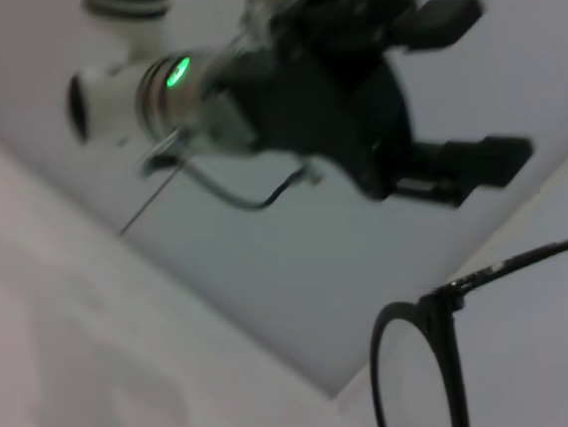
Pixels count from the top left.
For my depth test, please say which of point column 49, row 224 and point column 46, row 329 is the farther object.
Probably point column 49, row 224.
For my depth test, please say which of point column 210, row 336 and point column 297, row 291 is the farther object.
Probably point column 297, row 291.
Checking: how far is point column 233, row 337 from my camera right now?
Point column 233, row 337 sits about 74.0 centimeters away.
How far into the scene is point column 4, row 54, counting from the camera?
The camera is 67.0 centimeters from point column 4, row 54.
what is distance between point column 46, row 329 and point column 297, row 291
roughly 39.9 centimeters
